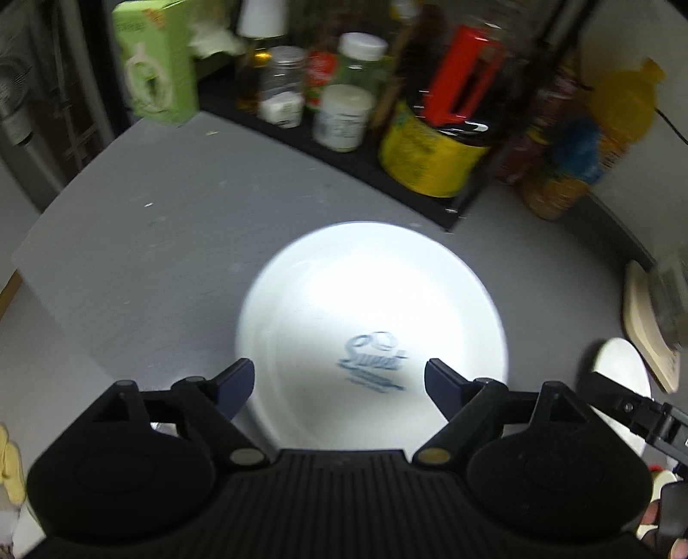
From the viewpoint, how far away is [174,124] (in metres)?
0.323

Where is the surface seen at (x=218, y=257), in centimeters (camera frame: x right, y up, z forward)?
(-10.8, 2.4, 26.8)

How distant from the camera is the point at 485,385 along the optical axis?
0.095m

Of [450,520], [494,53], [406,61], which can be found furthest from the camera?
[406,61]

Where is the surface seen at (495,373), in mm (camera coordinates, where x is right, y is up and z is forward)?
(124, -72, 229)

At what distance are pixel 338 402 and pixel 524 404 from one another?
167mm

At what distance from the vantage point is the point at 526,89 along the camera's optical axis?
20.6 centimetres

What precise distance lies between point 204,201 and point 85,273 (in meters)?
0.140

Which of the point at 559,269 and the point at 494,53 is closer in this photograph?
the point at 494,53

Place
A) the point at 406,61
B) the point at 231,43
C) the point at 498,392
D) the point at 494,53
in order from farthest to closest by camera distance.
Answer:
the point at 231,43
the point at 406,61
the point at 494,53
the point at 498,392

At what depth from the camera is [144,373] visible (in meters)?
0.213

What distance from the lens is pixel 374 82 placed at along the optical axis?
272mm

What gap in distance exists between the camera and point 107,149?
0.294 metres

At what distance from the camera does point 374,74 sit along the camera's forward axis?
10.34 inches

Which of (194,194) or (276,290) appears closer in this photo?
(276,290)

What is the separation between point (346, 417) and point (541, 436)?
0.185 meters

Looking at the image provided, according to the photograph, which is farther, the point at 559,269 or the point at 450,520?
the point at 559,269

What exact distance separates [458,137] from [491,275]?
0.504 ft

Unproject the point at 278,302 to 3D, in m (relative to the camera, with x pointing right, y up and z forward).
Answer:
(-0.047, -0.014, 0.237)

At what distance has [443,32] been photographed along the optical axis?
0.641 ft

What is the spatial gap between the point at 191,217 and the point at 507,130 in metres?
0.307

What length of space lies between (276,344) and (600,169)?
409mm

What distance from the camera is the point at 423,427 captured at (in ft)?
0.745
